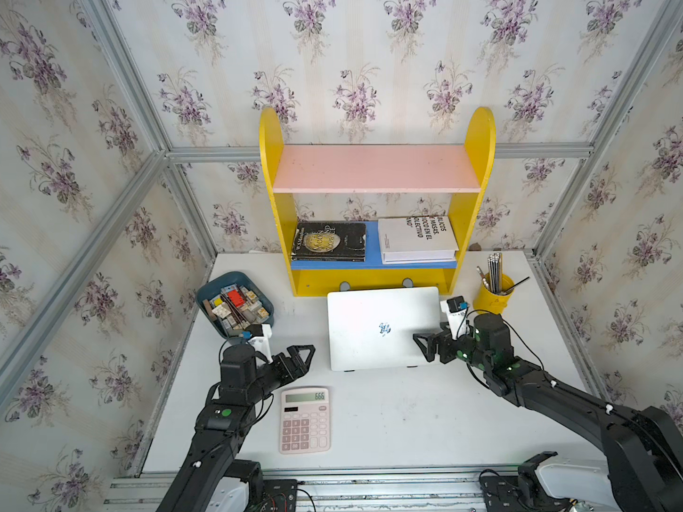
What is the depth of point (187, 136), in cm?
94.8
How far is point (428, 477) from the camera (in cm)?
77.5
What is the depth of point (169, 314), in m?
1.010
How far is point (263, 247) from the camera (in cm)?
125.1
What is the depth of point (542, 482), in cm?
63.1
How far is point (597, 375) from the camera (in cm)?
99.3
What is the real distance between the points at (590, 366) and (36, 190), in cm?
136.3
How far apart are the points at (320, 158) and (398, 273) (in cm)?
43.9
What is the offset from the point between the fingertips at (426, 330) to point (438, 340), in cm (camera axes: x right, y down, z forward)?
0.8, 0.9, -9.4
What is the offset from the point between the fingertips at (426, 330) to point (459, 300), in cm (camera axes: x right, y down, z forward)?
5.2, -8.0, -10.6
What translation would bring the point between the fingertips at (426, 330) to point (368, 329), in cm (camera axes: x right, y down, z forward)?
-14.6, 0.5, 5.7
